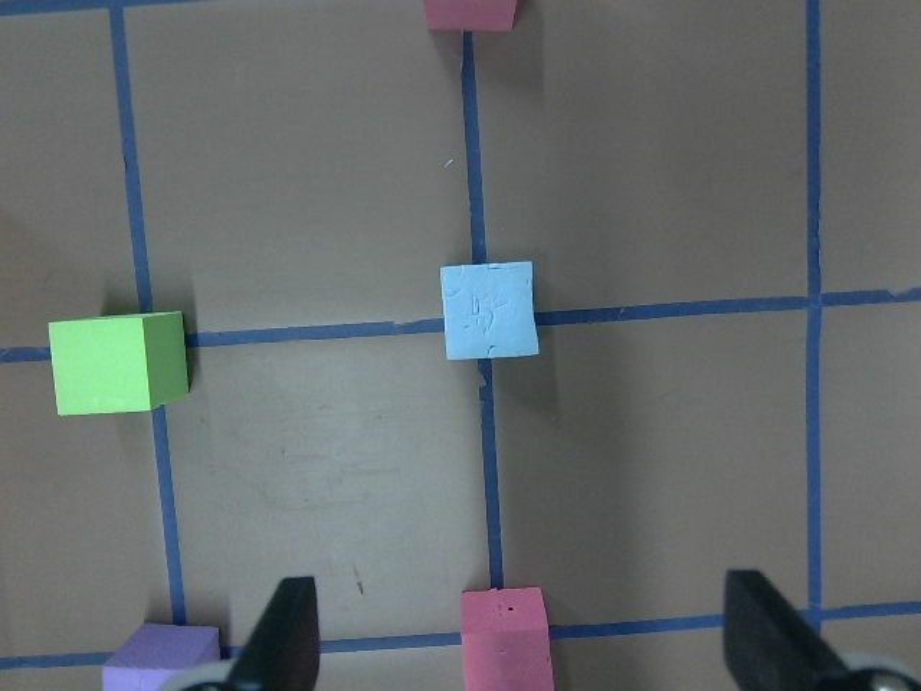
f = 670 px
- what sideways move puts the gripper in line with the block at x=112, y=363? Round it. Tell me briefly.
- Should be 9 inches to the left.
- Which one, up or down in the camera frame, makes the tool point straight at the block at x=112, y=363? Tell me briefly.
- Up, as the camera sees it.
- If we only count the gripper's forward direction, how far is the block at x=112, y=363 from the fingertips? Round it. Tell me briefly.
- Around 10 inches to go.
